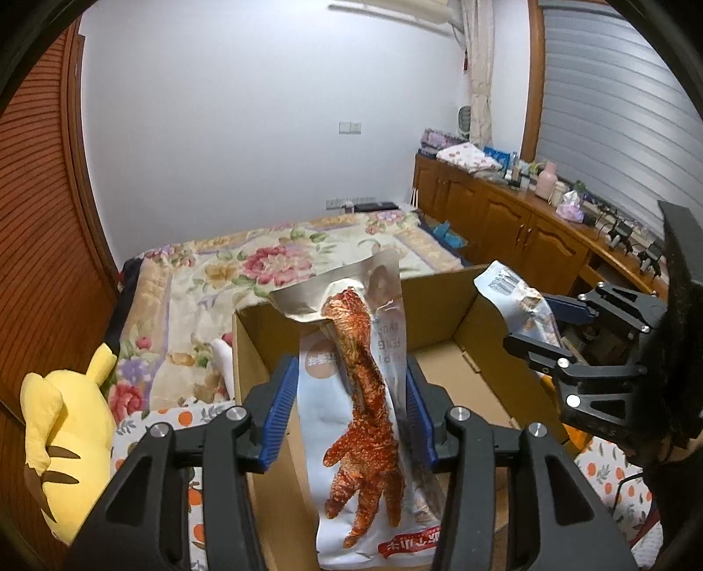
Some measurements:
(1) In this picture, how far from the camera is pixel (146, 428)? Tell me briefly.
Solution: Looks like 22.6 centimetres.
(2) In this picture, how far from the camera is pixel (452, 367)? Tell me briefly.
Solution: Looks like 33.3 centimetres.
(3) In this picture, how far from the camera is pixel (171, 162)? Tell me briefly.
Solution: Looks like 134.2 centimetres.
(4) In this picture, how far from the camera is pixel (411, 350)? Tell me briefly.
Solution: Looks like 35.2 centimetres.
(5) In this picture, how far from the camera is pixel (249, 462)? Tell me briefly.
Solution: Looks like 6.1 centimetres.
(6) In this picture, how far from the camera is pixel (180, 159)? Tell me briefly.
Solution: Looks like 136.2 centimetres.
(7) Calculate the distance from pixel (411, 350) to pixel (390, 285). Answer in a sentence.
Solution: That's roughly 24.7 centimetres.
